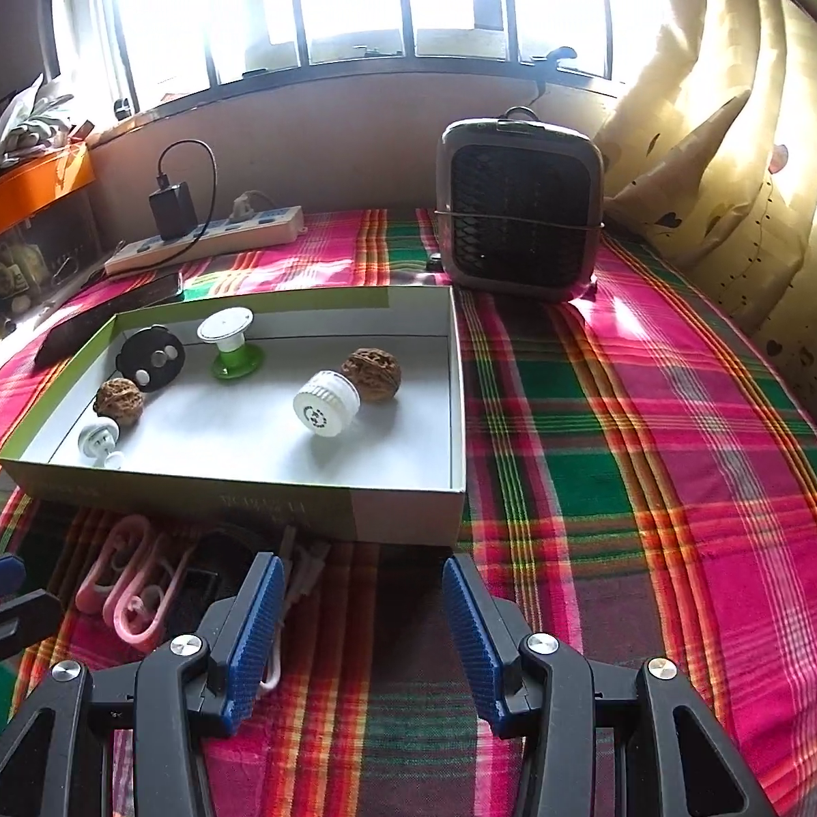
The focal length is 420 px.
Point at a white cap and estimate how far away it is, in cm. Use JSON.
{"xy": [326, 405], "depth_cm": 18.5}
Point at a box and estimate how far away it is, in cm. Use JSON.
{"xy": [212, 451], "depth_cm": 20.4}
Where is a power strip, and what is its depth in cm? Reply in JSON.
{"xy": [273, 226], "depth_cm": 39.7}
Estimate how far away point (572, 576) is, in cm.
14.3
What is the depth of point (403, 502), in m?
0.139
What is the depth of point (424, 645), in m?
0.135
